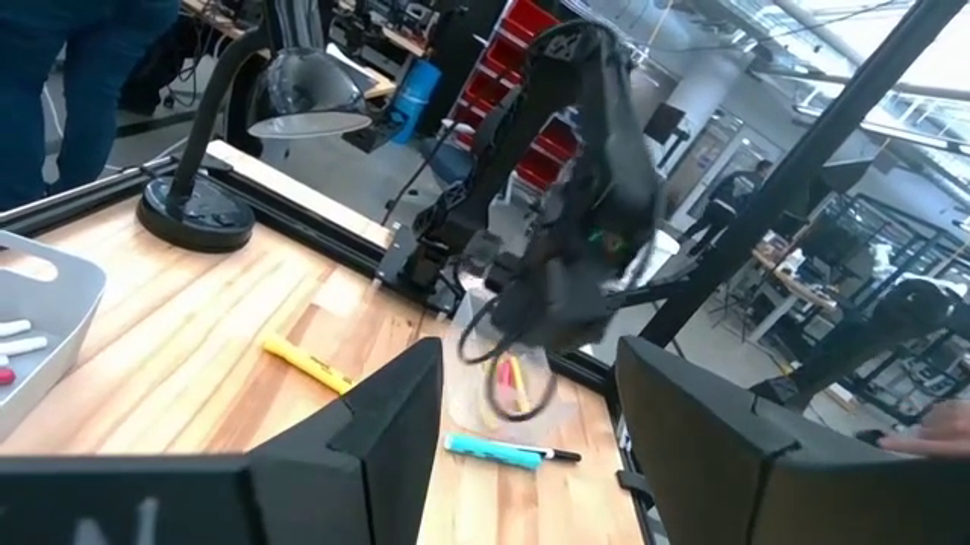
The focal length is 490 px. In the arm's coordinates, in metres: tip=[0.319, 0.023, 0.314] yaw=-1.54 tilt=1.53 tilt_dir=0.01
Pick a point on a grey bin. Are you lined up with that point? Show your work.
Grey bin: pixel (55, 303)
Going straight down, the gripper lands: below the picture
Offset right in the picture ≈ -0.255 m
Offset up in the picture ≈ 0.251 m
Picture right, in the arm's axes = (cos(yaw), sin(yaw)) = (cos(-1.54), sin(-1.54)) = (0.031, -1.000)
Picture up, in the arm's axes = (-sin(yaw), cos(yaw)) = (1.000, 0.031)
Move = offset right × picture right + offset up × picture up = -0.255 × (0.031, -1.000) + 0.251 × (1.000, 0.031) = (0.243, 0.263) m
Goal = tip + move = (0.319, 0.023) + (0.243, 0.263) = (0.562, 0.286) m
Distance to move = √(0.243² + 0.263²) = 0.358 m
Lined up (within 0.02 m)? 0.358 ≥ 0.02, so no
